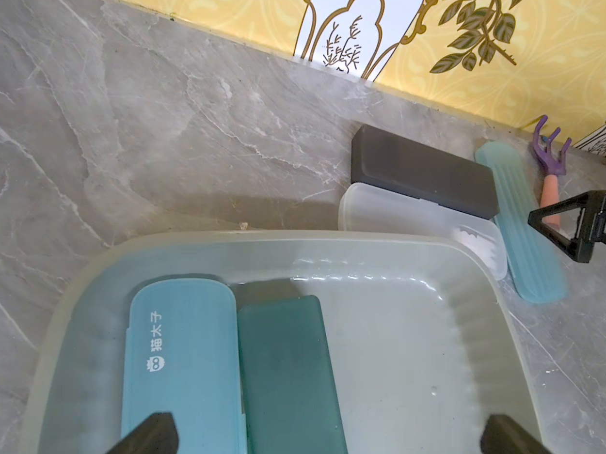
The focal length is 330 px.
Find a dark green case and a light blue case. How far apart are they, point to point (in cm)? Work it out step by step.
Dark green case: at (293, 419), depth ~ 24.0 cm
Light blue case: at (177, 395), depth ~ 22.1 cm
Offset in the image plane ~ 8.1 cm
Depth offset = 24.0 - 22.1 = 1.9 cm
Distance = sqrt(offset in the image plane**2 + depth offset**2) = sqrt(8.1**2 + 1.9**2) = 8.3 cm
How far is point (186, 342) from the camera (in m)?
0.234
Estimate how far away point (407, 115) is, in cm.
45.4
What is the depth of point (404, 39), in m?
0.420
